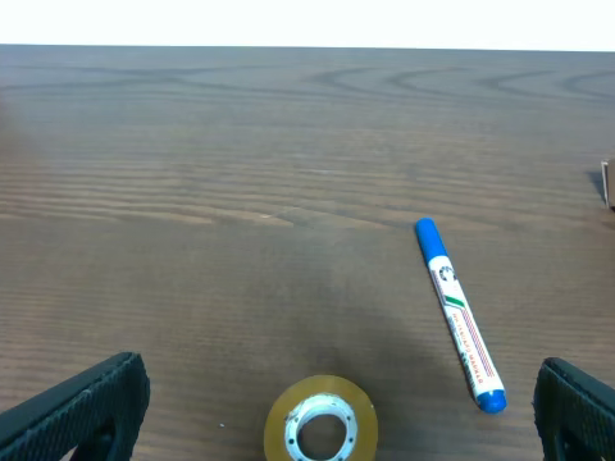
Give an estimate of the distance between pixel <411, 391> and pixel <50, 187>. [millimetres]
346 millimeters
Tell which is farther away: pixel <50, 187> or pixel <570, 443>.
pixel <50, 187>
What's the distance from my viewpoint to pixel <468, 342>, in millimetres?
234 millimeters
